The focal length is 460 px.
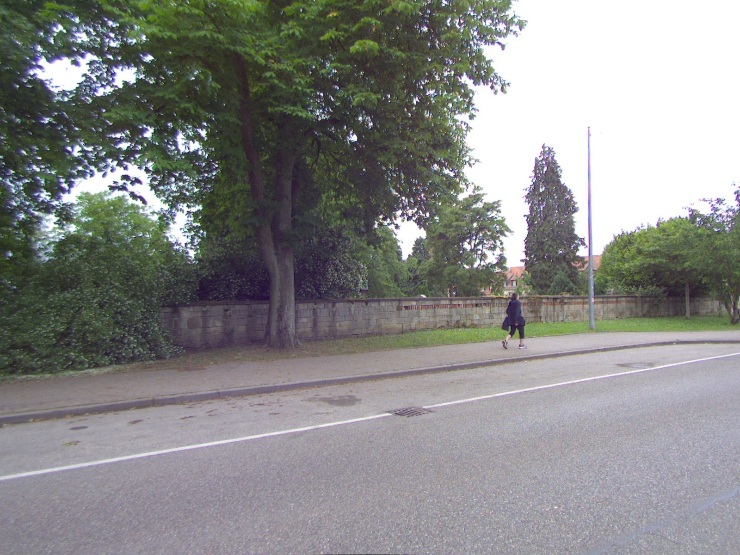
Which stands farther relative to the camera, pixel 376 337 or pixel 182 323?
pixel 376 337

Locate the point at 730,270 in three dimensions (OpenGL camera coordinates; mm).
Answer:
(16700, 321, -21243)

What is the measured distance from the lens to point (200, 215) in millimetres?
16973

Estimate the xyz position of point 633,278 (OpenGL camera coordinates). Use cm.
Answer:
(1757, -5, -3046)

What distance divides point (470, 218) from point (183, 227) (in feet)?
138

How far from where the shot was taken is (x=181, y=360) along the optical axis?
10157mm

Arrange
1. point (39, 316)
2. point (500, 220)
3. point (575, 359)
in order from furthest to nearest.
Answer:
point (500, 220) → point (575, 359) → point (39, 316)

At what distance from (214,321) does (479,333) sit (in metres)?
8.59

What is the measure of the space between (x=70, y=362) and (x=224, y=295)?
531cm

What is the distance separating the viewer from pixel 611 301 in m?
26.3

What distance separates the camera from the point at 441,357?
10720 mm

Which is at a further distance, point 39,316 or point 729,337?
point 729,337

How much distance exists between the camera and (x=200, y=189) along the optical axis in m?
16.9

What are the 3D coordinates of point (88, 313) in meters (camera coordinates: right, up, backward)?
(-5.88, -0.73, -9.47)

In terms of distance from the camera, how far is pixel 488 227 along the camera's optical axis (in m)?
54.6

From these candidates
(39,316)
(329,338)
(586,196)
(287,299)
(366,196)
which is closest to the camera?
(39,316)

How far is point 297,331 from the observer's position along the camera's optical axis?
15092 millimetres

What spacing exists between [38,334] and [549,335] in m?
14.3

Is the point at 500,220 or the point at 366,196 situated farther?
the point at 500,220

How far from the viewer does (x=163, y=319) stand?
1297 cm

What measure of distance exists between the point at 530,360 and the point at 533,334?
210 inches

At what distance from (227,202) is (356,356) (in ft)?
39.2

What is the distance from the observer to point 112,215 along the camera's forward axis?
51260mm
